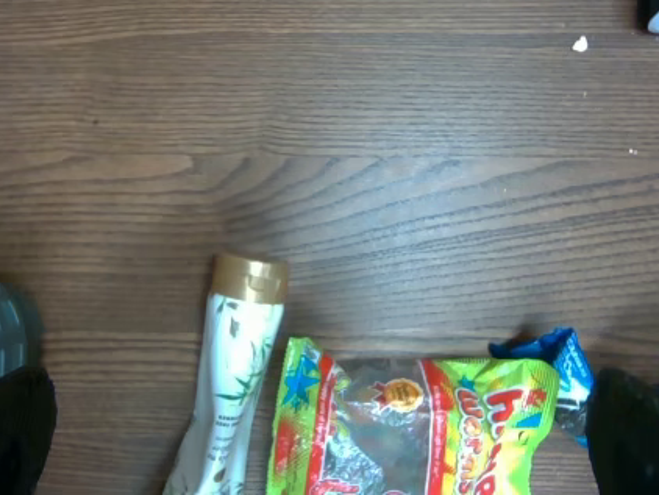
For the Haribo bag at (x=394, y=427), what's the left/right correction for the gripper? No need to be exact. 5 centimeters right.
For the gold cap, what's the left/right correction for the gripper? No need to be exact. 4 centimeters left.
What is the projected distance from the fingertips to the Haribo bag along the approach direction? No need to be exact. Roughly 15 centimeters.
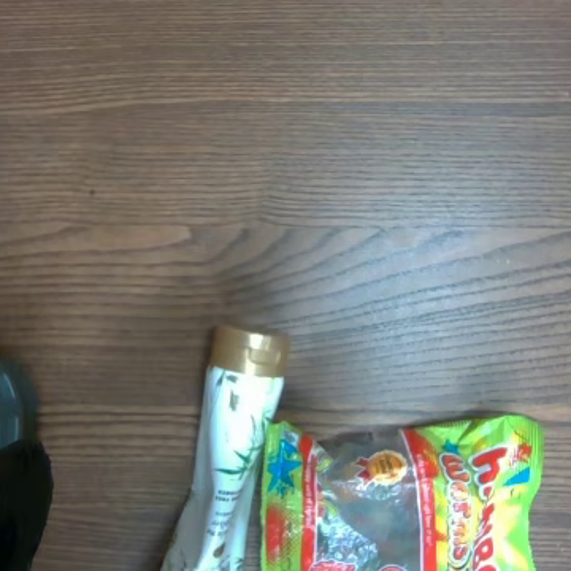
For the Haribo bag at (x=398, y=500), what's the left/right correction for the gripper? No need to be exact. 5 centimeters right.
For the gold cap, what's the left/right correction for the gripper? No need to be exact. 4 centimeters left.
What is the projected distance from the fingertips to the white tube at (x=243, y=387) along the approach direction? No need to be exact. Roughly 17 centimeters.
